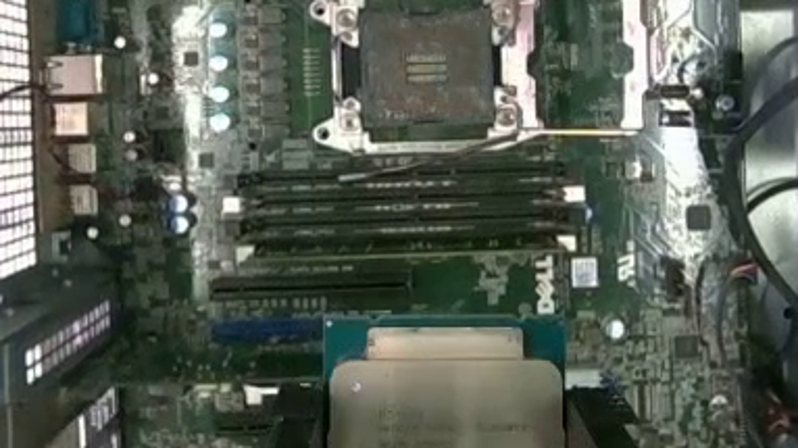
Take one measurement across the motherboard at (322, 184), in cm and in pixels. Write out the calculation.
Physical size ≈ 29.5 cm
Endpoints: (40, 191), (711, 175)
Size in pixels = √((711 − 40)² + (191 − 175)²) = 671 px
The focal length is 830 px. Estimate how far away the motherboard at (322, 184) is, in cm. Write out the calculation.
Distance = focal length × physical size / size in pixels = 830 × 29.5 / 671 = 36.5 cm
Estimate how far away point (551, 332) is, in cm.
15.3
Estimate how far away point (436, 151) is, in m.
0.373
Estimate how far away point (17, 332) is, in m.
0.279
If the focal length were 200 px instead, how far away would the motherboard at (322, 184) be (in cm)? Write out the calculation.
Distance = focal length × physical size / size in pixels = 200 × 29.5 / 671 = 8.8 cm
